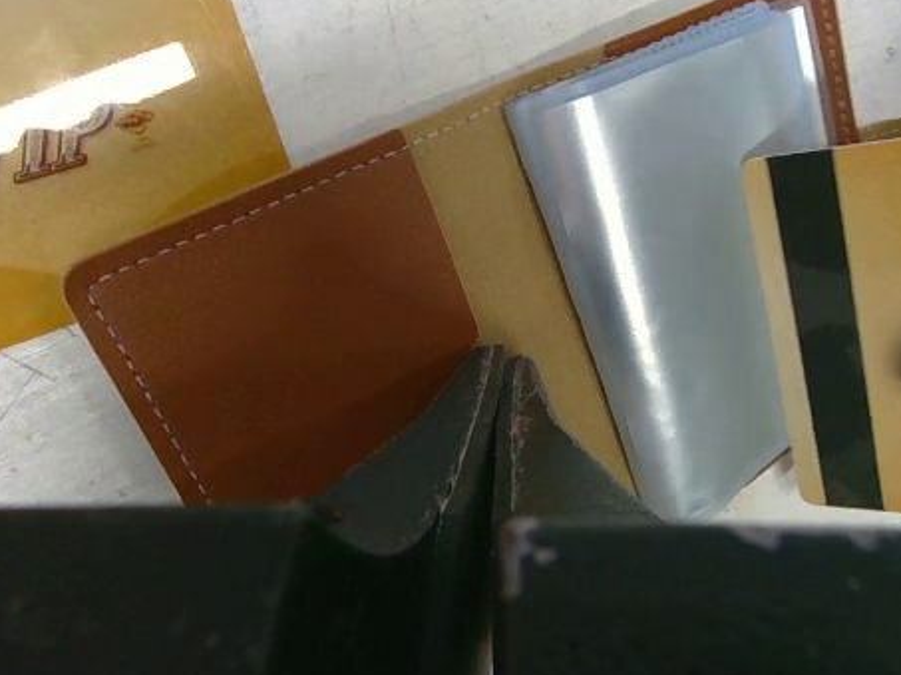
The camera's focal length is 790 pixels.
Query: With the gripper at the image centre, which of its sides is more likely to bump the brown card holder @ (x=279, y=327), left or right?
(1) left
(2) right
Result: 1
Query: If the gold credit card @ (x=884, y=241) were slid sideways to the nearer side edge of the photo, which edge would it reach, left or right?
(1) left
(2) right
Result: 2
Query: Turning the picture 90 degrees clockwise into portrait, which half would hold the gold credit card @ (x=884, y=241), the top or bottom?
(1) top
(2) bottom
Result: 2
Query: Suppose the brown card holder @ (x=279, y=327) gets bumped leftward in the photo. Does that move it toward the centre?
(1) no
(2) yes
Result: 1
